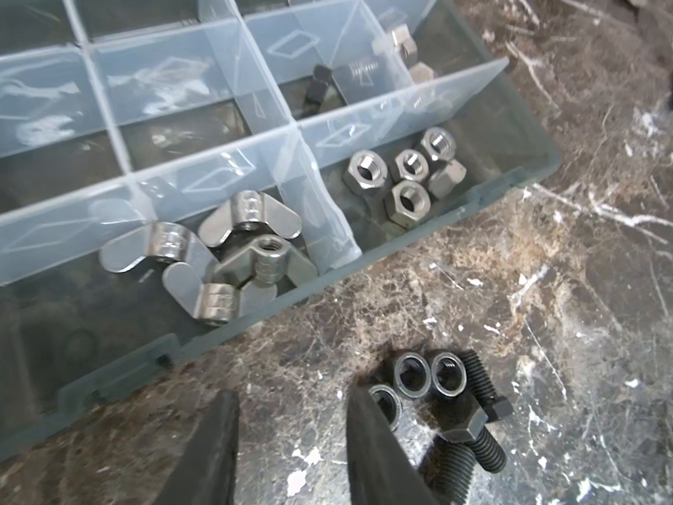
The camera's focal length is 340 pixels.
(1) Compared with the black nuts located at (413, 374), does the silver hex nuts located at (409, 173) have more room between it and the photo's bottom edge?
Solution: yes
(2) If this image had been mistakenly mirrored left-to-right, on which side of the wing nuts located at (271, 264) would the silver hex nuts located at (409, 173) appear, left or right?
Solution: left
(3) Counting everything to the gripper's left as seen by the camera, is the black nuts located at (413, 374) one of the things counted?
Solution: no
